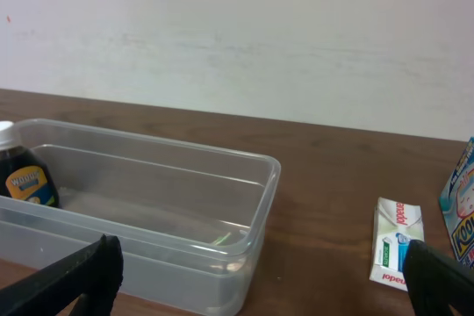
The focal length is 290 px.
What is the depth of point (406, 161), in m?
0.497
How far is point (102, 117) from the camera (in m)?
0.595
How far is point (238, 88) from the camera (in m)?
0.609
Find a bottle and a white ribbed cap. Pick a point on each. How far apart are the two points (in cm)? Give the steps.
Bottle: pixel (20, 180), depth: about 29.9 cm
White ribbed cap: pixel (0, 135), depth: about 27.9 cm
Gap across the image: about 4.6 cm
Depth gap = 29.9 - 27.9 = 2.0 cm
Straight-line distance = sqrt(gap across the image^2 + depth gap^2) = sqrt(4.6^2 + 2.0^2) = 5.0 cm
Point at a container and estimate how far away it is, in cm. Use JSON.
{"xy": [172, 194], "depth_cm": 35.0}
